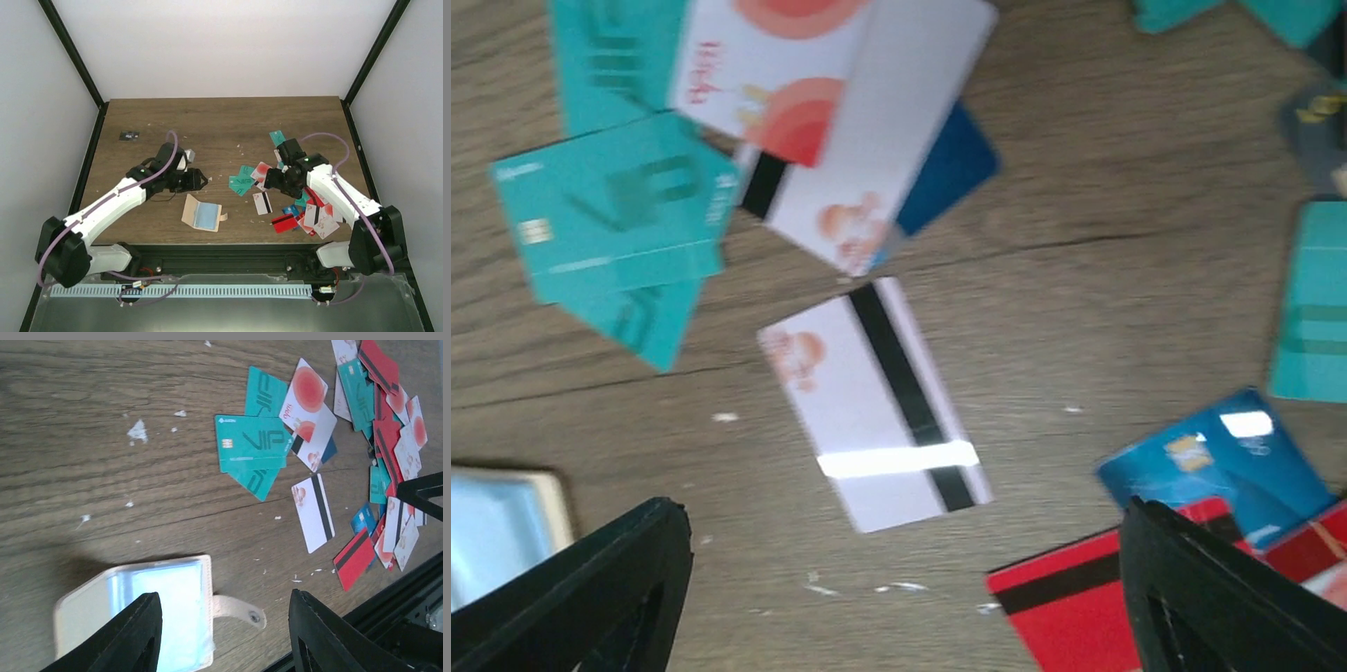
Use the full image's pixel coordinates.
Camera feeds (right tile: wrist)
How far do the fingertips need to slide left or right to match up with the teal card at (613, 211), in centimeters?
Left by 10.4 cm.
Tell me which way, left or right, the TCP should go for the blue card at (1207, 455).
Right.
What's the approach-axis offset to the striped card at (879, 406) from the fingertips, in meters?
0.090 m.
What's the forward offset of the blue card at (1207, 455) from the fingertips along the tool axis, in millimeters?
64 mm.
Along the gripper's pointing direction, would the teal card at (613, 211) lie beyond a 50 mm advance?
Yes.
